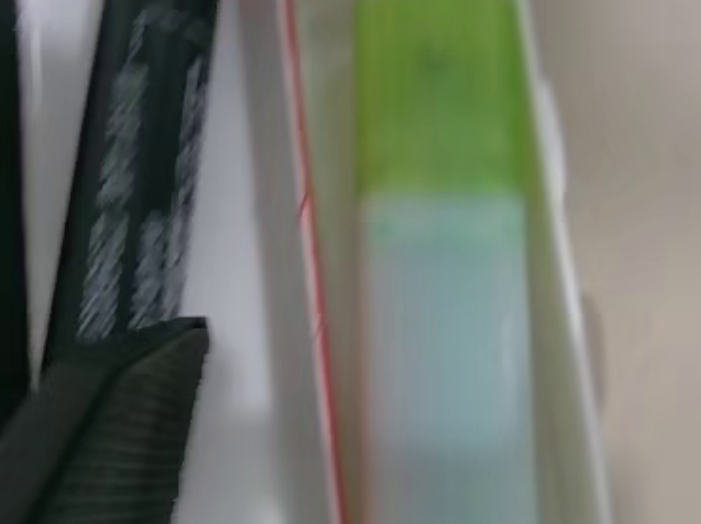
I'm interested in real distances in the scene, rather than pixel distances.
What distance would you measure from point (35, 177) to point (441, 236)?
63mm

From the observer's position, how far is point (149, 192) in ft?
0.37

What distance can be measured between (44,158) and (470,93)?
0.07m

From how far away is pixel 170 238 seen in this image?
4.47 inches

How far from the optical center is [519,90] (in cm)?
12.3

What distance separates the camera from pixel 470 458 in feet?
0.36

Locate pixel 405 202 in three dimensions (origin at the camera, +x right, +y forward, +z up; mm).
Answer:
(9, 118, 9)

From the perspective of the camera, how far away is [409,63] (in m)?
0.12

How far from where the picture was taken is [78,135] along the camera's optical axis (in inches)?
4.82

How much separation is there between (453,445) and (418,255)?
0.03 metres

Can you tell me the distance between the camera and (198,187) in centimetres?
13.0

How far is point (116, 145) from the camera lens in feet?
0.37

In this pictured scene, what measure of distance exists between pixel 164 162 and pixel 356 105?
0.03m

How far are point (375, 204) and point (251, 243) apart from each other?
23 millimetres

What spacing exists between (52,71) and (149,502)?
7.6cm

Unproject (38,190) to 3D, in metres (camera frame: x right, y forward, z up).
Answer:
(-0.048, 0.120, 0.011)

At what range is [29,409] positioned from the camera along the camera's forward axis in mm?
72

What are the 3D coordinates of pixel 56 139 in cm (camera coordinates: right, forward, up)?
(-4.6, 12.2, 1.9)
